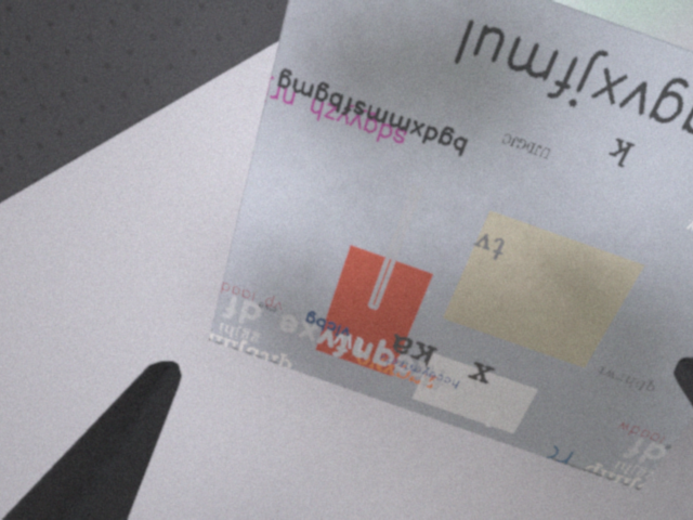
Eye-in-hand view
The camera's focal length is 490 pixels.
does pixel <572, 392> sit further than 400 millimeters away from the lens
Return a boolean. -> false
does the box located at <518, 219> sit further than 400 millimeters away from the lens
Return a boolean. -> false
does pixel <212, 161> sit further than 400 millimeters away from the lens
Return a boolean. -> false
